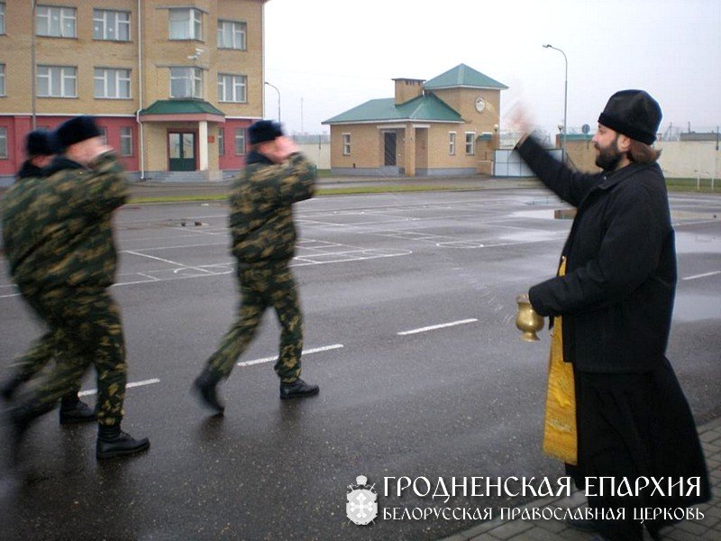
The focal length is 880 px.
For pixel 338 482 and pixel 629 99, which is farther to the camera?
pixel 338 482

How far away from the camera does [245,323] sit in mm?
5988

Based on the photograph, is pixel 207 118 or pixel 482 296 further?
pixel 207 118

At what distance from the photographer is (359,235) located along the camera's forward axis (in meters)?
18.8

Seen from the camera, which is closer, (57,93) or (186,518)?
(186,518)

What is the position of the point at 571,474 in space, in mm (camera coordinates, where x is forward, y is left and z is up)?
(4086, -982, -949)

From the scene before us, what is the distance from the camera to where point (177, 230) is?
795 inches

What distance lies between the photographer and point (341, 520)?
437cm

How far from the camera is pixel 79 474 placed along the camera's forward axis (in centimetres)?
495

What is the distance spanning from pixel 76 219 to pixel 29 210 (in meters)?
0.27

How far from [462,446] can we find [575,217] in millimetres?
2047

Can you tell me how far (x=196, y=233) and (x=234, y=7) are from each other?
3615cm

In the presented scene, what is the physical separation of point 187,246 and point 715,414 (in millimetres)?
12017

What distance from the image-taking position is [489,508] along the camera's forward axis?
4512 mm

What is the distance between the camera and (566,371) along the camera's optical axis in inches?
153

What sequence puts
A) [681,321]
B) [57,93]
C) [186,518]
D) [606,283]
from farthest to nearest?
[57,93], [681,321], [186,518], [606,283]

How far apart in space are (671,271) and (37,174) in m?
3.81

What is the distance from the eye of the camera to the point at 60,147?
4918 millimetres

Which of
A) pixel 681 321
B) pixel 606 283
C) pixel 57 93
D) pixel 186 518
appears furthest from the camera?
pixel 57 93

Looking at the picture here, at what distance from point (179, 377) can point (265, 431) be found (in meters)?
1.58

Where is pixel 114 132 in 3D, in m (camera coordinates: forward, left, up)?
(48.69, 13.60, 7.66)

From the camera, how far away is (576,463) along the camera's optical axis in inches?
153

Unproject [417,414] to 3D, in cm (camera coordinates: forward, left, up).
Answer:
(614, -40, -100)
